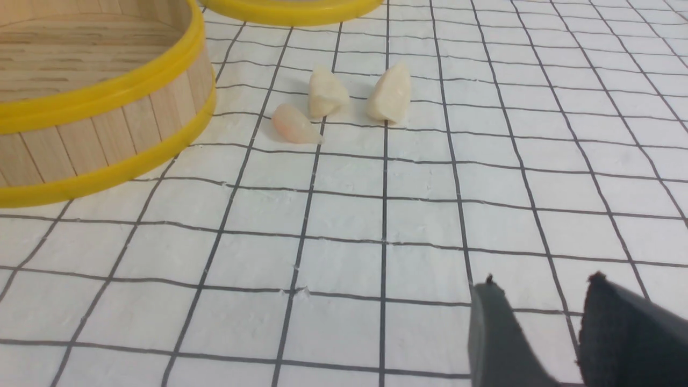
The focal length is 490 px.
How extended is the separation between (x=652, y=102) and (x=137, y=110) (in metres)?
0.40

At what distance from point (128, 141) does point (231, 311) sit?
0.438 feet

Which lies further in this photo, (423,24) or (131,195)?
(423,24)

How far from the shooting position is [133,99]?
292mm

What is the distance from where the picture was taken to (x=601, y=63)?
46.6 centimetres

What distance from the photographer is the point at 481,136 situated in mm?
371

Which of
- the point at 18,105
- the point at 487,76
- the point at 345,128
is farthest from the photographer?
the point at 487,76

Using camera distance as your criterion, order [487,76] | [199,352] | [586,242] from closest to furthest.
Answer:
[199,352] < [586,242] < [487,76]

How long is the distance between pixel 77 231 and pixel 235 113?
14.5cm

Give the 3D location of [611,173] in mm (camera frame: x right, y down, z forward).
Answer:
(181, -20, 344)

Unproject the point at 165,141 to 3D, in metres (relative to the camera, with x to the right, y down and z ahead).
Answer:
(-0.126, -0.041, 0.327)

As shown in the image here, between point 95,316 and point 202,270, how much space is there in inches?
2.16

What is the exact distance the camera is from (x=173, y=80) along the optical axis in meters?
0.31

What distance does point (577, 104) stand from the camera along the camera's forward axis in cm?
41.1

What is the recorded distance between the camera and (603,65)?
1.524 ft

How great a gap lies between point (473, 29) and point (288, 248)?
1.149ft

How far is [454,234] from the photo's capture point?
0.968 feet

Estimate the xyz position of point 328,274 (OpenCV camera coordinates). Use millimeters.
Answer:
(-14, 40, 269)

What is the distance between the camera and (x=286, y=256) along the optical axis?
27.7 cm

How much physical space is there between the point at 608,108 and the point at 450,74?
135 mm

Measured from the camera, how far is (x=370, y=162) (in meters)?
0.34

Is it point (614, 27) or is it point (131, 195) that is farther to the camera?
point (614, 27)

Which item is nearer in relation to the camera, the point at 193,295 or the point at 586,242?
the point at 193,295
